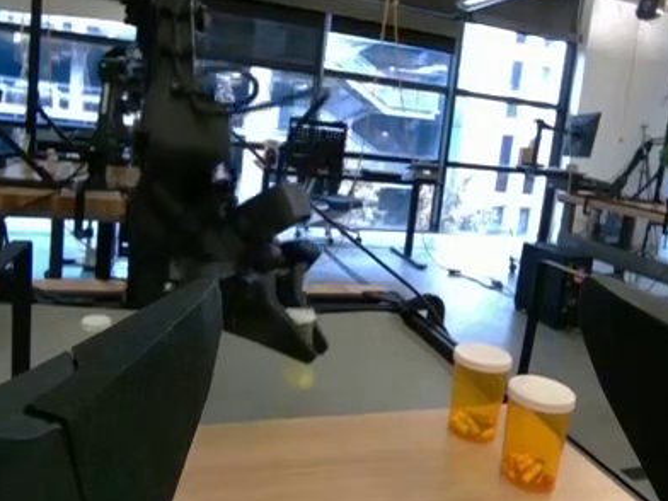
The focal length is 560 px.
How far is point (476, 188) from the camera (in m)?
4.506
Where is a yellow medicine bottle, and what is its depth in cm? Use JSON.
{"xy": [484, 362], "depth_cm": 42.7}
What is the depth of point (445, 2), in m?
4.419
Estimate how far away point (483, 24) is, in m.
4.466
